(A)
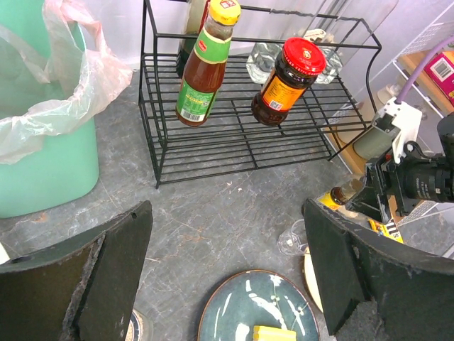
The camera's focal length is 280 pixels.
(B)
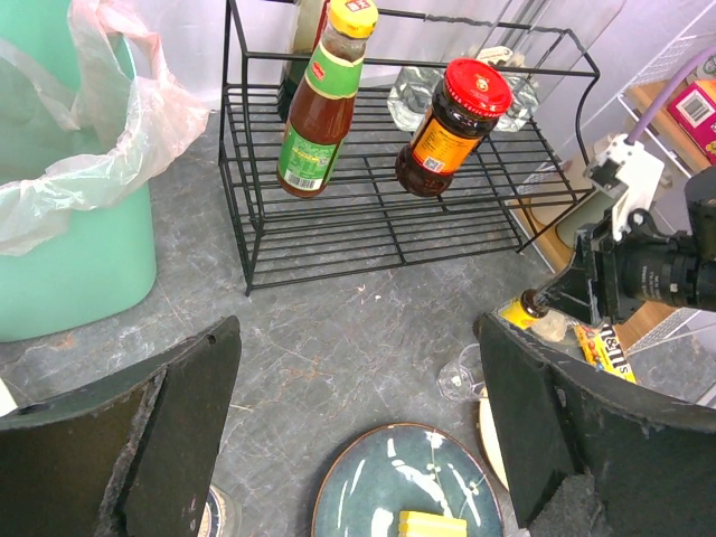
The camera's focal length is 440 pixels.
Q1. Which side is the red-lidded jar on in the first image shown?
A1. right

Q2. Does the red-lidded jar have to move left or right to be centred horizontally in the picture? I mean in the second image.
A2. left

